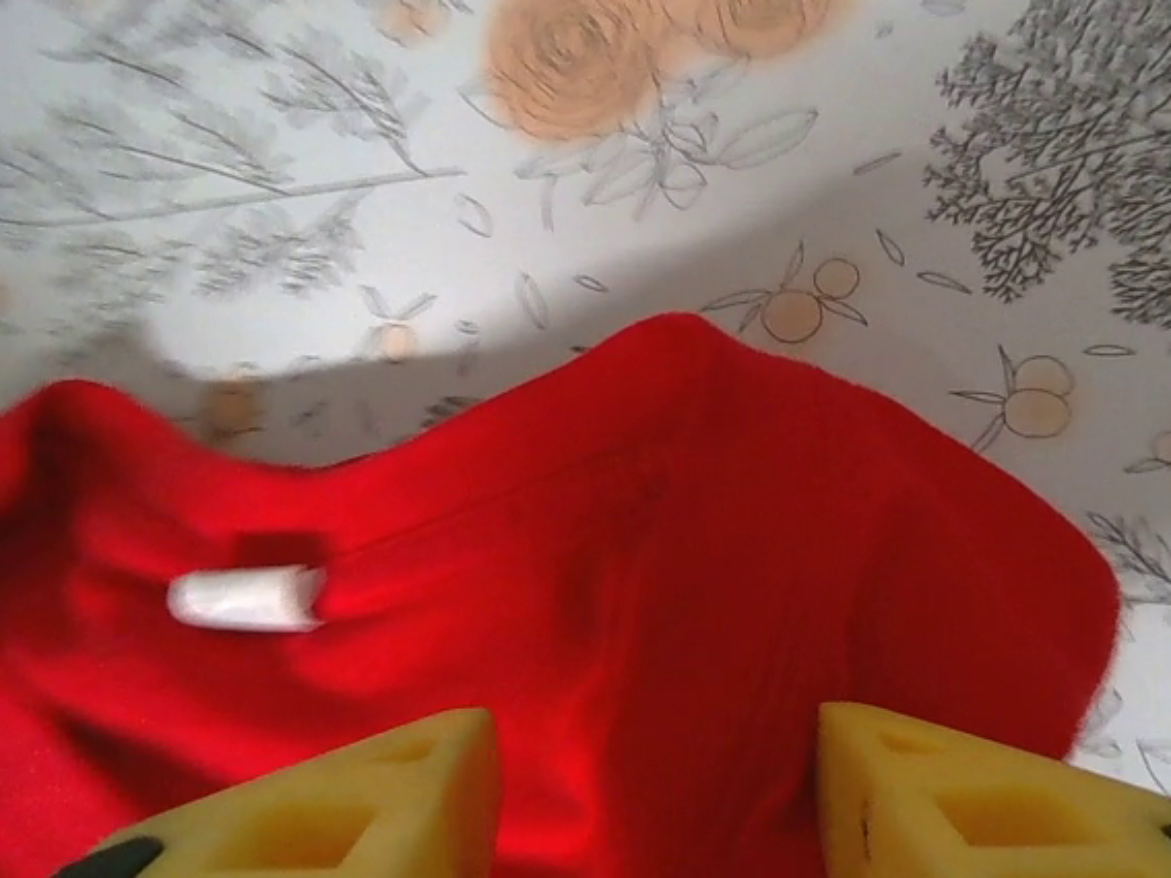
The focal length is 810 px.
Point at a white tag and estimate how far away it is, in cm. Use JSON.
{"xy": [244, 598], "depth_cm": 13.7}
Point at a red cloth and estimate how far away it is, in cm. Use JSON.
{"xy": [682, 540], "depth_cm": 11.3}
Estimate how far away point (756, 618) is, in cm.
10.7
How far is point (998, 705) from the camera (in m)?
0.101
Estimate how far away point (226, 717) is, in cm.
13.3
